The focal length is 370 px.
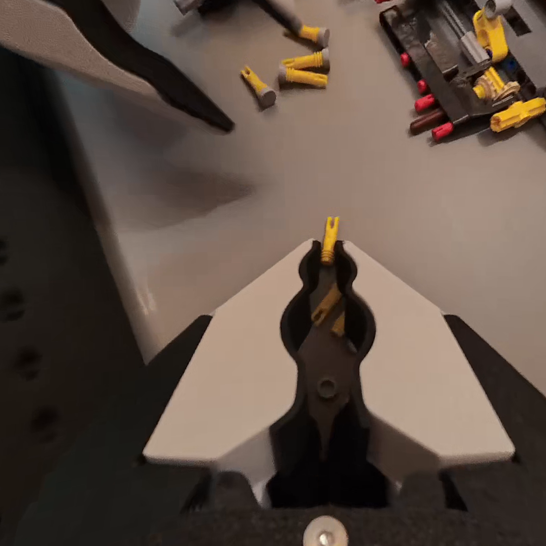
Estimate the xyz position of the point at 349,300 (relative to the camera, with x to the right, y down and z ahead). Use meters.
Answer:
(0.022, 0.008, 0.102)

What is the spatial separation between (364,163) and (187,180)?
0.08 m

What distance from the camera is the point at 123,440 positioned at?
0.07 metres

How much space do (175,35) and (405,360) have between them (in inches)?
7.48

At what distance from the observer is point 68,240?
15.3 cm

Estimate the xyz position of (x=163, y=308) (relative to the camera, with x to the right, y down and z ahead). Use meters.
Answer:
(-0.042, 0.015, 0.158)

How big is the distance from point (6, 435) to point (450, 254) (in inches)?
6.60

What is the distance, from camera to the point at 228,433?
6.9 centimetres

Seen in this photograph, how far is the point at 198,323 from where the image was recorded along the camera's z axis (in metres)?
0.10

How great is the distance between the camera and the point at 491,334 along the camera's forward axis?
5.27 inches

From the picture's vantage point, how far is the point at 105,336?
14.2 centimetres

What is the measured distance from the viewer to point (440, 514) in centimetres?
4.8

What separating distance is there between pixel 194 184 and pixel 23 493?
122 mm

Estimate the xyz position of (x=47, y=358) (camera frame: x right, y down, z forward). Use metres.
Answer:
(-0.073, 0.029, 0.138)

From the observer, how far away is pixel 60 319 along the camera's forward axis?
0.14m

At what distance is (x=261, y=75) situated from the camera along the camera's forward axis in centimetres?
18.0
